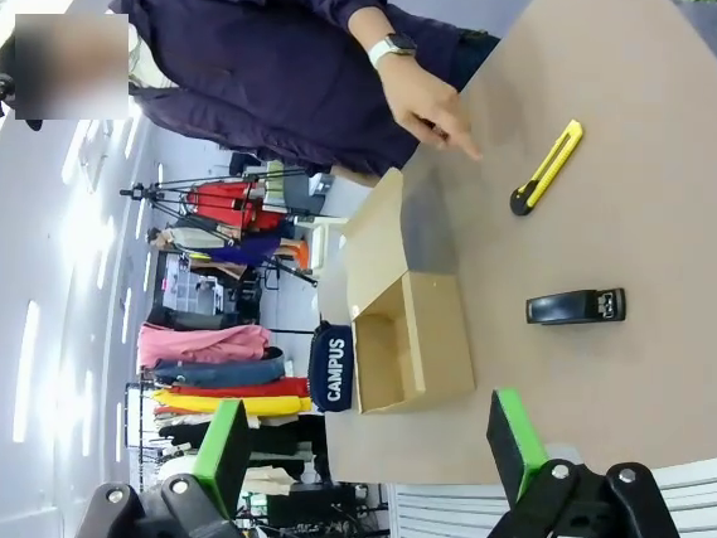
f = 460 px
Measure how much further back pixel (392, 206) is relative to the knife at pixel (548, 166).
9.7 in

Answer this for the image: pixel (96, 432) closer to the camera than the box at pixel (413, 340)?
no

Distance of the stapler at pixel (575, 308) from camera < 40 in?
yes

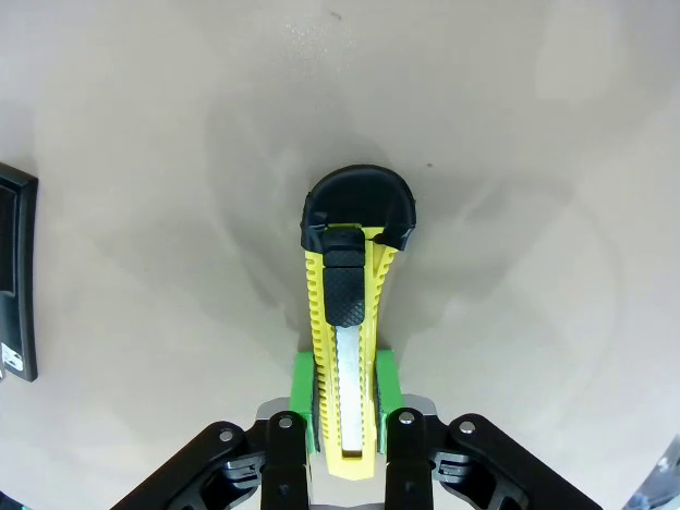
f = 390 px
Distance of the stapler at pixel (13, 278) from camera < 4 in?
no

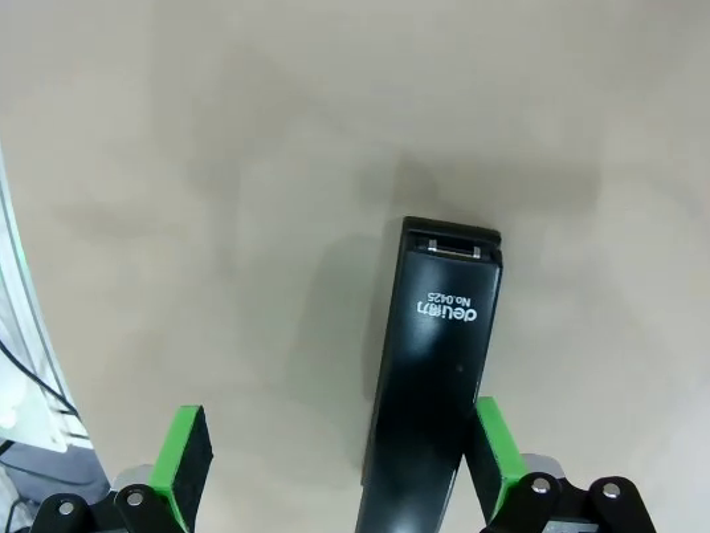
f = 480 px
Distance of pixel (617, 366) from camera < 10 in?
yes

